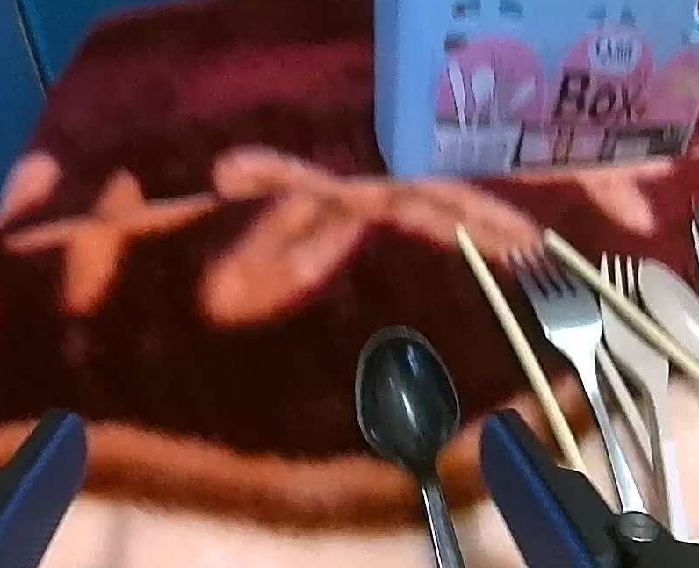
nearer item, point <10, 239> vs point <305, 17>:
point <10, 239>
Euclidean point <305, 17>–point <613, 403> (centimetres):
36.2
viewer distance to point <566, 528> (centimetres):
7.4
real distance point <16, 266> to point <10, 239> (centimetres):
2.6
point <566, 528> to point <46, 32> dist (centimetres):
65.6
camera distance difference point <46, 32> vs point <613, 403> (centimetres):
34.4
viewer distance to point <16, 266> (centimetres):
20.6
